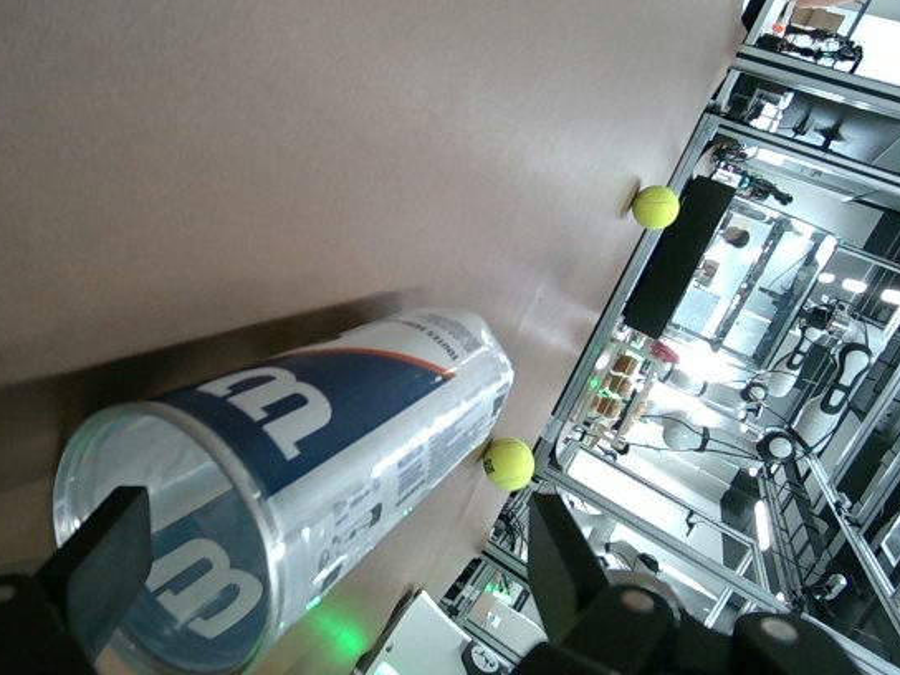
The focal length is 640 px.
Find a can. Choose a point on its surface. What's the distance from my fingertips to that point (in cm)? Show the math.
Where the fingertips would meet: pixel (340, 527), depth ~ 16.4 cm
Can: pixel (326, 442), depth ~ 17.7 cm
Ahead = object depth - fingertip depth = 17.7 - 16.4 = 1.3 cm
Right of the fingertips ~ -0.5 cm
Down from the fingertips ~ -1.9 cm
Total distance = sqrt(ahead**2 + right**2 + down**2) = sqrt(1.3**2 + (-0.5)**2 + (-1.9)**2) = 2.4 cm
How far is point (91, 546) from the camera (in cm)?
12.2
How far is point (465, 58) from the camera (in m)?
0.275
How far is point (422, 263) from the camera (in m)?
0.340
